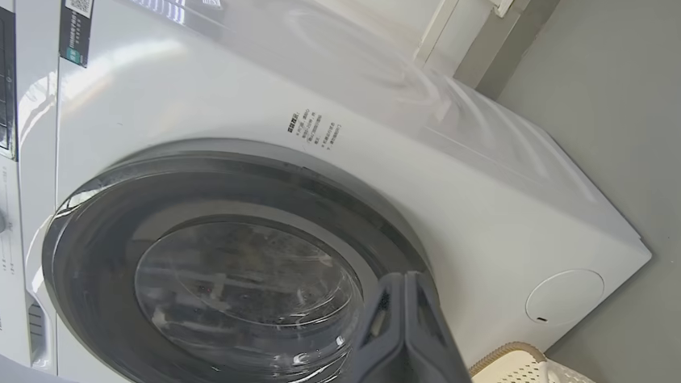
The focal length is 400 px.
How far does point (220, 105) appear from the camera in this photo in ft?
1.112

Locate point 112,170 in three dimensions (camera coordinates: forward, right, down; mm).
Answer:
(353, -189, -17)

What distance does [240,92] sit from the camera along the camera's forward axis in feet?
1.092

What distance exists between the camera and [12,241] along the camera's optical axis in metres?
0.433

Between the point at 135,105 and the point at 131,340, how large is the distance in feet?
0.896

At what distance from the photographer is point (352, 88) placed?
37.0 cm

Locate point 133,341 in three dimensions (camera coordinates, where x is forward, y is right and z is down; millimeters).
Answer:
(465, -234, 171)

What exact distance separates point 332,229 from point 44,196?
0.281 metres

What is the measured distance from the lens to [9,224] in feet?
1.389

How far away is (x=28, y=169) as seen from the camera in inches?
15.48

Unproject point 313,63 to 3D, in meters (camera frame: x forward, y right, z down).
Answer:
(0.371, -0.023, -0.115)

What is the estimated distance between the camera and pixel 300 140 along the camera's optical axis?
34.4 cm

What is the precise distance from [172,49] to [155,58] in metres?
0.017

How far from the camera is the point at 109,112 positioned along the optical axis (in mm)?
357

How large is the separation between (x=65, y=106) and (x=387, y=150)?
0.900ft

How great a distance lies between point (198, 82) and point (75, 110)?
116 millimetres

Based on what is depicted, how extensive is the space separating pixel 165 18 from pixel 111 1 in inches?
1.56

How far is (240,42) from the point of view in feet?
1.116
